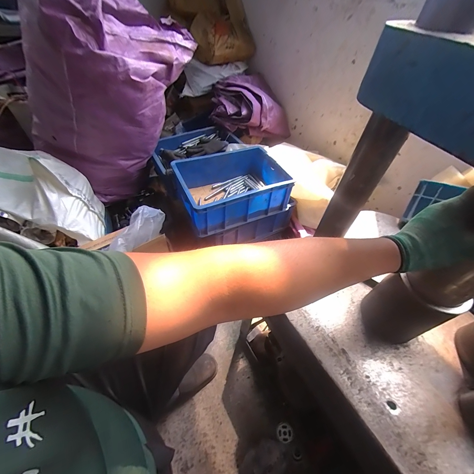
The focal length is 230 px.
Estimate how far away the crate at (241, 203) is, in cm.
91.7
